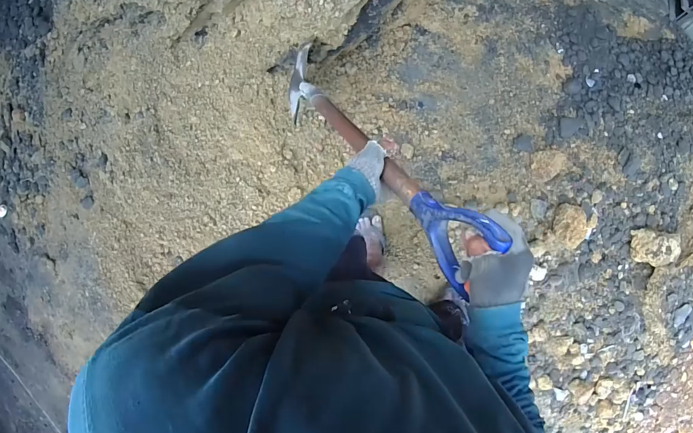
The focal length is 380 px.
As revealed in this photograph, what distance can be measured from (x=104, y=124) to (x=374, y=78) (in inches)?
40.89

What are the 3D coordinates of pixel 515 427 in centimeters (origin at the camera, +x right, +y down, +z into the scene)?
(12.4, 16.0, 23.1)

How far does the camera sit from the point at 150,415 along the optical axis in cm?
13.2

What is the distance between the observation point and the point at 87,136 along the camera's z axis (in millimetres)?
1249

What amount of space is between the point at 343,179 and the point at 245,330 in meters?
0.36

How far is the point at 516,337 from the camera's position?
0.40 m

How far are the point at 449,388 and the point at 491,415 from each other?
0.04 metres

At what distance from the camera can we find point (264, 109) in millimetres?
1175

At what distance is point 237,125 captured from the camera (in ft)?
3.90

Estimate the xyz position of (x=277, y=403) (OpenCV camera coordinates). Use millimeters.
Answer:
(-36, 94, 172)

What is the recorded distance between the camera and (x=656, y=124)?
39.96 inches

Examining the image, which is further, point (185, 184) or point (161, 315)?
point (185, 184)

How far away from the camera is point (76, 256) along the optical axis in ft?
4.38

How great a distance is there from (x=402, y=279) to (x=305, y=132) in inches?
24.01

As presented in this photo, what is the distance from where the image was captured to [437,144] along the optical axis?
1318 millimetres

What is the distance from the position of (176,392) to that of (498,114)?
135.8 centimetres

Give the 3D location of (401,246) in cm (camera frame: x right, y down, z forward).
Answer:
(19.5, 10.6, 132.8)

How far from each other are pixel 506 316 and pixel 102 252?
59.75 inches

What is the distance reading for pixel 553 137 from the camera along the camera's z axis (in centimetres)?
123.4
